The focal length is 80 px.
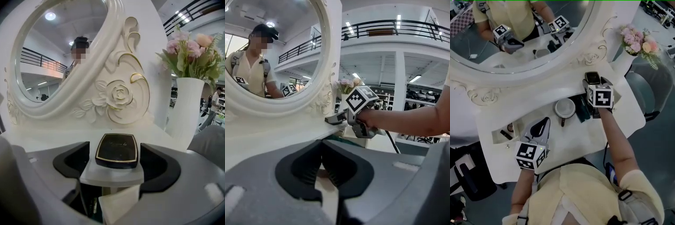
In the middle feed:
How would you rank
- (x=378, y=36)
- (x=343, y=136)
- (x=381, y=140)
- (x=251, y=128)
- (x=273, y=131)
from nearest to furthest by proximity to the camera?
(x=251, y=128) < (x=273, y=131) < (x=343, y=136) < (x=381, y=140) < (x=378, y=36)

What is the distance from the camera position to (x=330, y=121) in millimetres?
343

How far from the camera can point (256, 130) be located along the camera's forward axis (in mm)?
150

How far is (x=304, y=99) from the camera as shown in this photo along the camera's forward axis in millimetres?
274

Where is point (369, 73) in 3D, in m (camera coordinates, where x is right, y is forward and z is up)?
(1.744, 3.871, 1.940)

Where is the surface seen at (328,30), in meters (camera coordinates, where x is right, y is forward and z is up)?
(-0.028, 0.304, 0.441)

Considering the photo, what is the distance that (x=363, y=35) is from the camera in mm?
1939

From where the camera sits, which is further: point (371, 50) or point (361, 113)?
point (371, 50)

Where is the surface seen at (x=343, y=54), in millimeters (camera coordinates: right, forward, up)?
(274, 2260, 1871)

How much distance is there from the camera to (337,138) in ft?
0.933

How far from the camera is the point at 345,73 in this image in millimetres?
4164

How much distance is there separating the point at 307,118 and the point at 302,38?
16.474 ft

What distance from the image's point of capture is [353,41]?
1956 millimetres

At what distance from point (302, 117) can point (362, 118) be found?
0.731 feet

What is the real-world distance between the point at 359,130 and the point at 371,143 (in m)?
0.214

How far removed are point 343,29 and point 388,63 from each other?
2.199 meters

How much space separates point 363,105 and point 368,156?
18.0 cm

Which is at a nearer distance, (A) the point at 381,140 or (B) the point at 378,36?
(A) the point at 381,140

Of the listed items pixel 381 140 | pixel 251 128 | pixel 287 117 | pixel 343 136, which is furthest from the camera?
pixel 381 140

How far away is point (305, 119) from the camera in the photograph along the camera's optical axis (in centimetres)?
31.7

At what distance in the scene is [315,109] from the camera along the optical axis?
1.215 feet

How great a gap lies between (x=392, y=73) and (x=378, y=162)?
14.546 feet

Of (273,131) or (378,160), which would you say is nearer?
(378,160)
